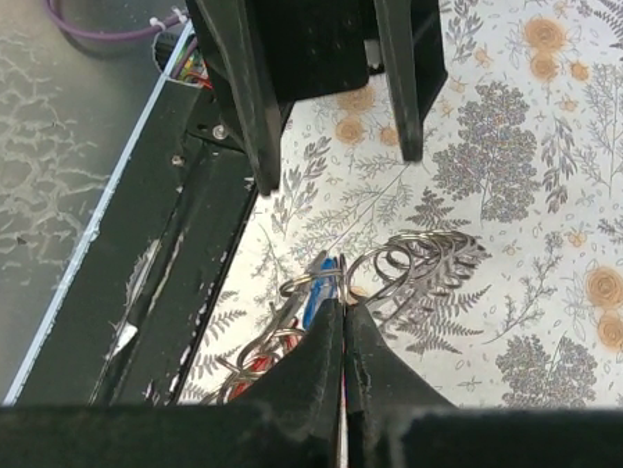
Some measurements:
What's the range from the camera to pixel (214, 336)?
A. 5 cm
B. 22 cm
C. 48 cm
D. 10 cm
C.
depth from camera for pixel (56, 445)
A. 3 cm
B. 7 cm
A.
Estimate the camera's range to pixel (466, 331).
A. 47 cm
B. 183 cm
C. 93 cm
A.
How far does pixel (530, 81) lie from the point of view of this shot?
A. 119 cm
B. 56 cm
C. 255 cm
B.
What depth would a depth sensor at the camera report for pixel (408, 385)?
A. 9 cm
B. 5 cm
A.
